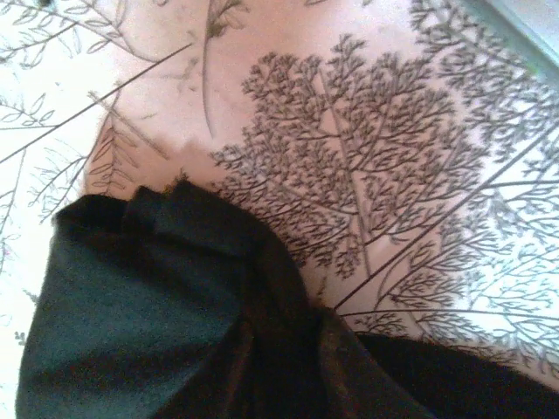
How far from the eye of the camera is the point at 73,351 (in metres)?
0.104

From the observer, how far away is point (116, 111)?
93 mm

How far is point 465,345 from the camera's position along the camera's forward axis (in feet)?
0.289

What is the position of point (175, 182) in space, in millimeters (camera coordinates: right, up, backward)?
(-29, 8, -95)

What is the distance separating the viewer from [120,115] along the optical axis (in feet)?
0.304

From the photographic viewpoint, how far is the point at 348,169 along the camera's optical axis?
0.082 m

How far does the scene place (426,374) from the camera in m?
0.091

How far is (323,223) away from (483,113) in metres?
0.043

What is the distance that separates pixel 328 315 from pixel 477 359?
4.2cm

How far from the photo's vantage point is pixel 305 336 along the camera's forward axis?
89 millimetres

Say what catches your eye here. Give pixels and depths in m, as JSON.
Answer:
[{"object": "black garment", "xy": [131, 288], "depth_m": 0.093}]

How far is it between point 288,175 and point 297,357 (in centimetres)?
4.7

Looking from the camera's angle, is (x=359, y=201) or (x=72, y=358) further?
(x=72, y=358)

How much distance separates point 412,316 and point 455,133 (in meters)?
0.047

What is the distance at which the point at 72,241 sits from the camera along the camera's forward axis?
0.094m

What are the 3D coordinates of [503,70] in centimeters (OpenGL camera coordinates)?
(4.6, 2.9, -6.9)

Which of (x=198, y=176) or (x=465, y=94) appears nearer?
(x=465, y=94)
